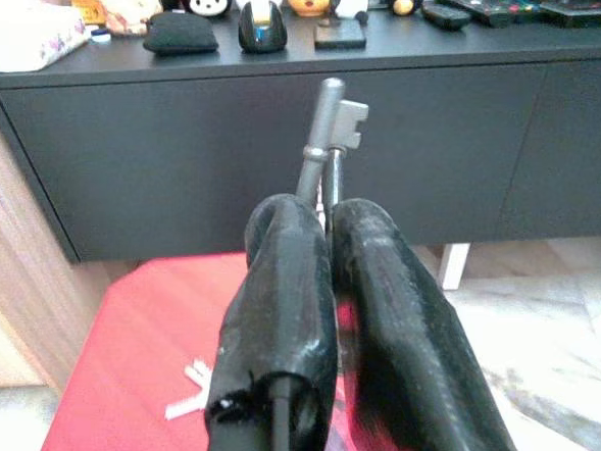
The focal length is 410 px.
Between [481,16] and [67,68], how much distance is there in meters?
0.581

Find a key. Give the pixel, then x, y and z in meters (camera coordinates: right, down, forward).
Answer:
(328,133), at (0.007, -0.024, 0.107)

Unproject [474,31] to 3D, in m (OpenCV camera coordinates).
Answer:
(0.249, -0.278, 0.578)

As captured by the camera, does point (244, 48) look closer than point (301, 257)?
No

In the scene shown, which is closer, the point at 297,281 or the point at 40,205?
the point at 297,281

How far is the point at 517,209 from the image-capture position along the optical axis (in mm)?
641

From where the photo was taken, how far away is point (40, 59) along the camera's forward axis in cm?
51.8

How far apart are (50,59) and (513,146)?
25.22 inches

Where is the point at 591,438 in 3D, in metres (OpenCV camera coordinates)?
(0.481, 0.351, 0.676)

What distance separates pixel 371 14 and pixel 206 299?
22.74 inches

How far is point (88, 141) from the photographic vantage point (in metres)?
0.556

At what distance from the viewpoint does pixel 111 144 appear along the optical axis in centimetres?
56.0

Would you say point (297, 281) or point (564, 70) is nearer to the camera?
point (297, 281)

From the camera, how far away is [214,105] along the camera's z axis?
52.6 cm

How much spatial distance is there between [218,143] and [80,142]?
18.9 cm

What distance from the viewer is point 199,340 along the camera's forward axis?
1.048ft

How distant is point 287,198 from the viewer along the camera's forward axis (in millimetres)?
89

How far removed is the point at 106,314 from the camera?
34.5cm
